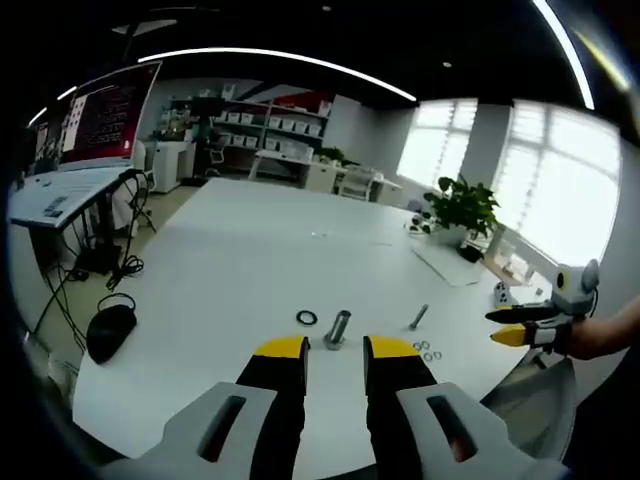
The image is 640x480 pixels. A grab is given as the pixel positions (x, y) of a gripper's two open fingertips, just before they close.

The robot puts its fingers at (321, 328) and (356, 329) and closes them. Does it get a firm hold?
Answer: Yes

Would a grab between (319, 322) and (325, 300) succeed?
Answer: No

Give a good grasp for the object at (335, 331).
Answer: [[320, 316], [358, 336]]

